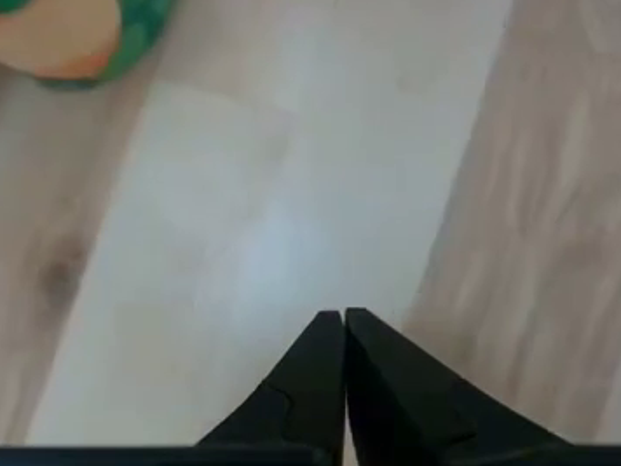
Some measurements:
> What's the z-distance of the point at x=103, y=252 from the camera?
6 in
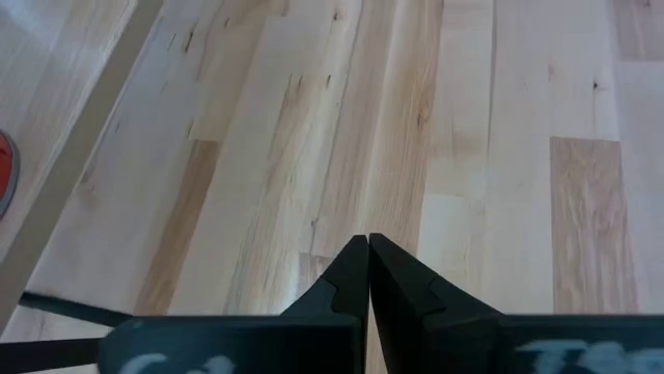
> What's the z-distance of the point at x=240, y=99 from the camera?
12 in
